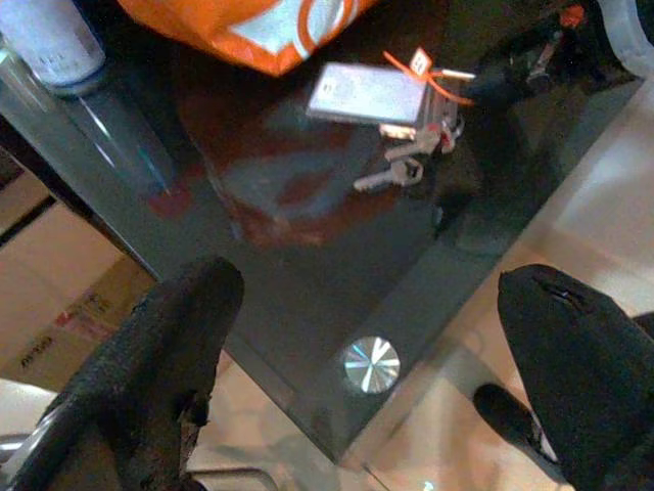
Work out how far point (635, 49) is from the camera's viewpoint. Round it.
About 10 in.
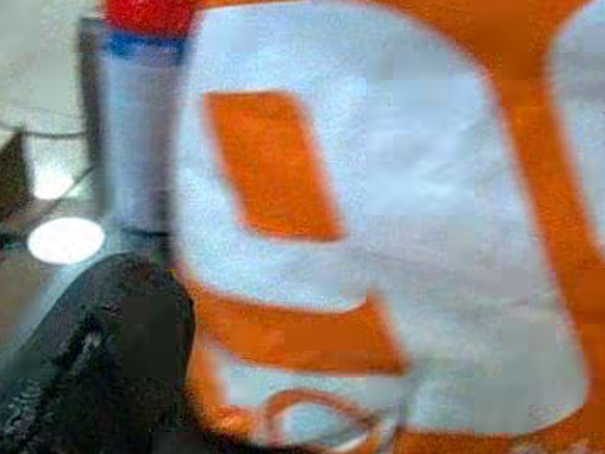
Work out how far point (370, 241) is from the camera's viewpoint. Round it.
About 10 in.
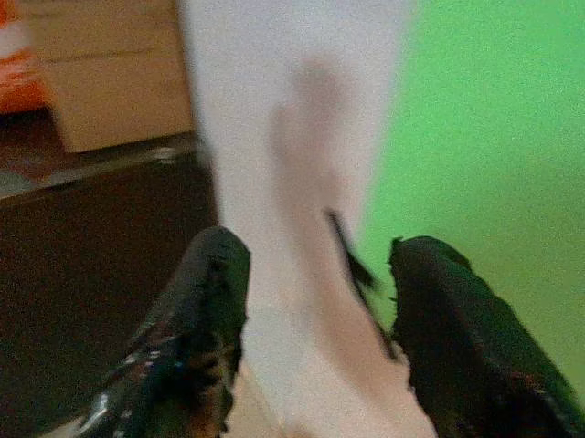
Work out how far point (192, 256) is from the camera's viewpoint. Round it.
About 3 in.
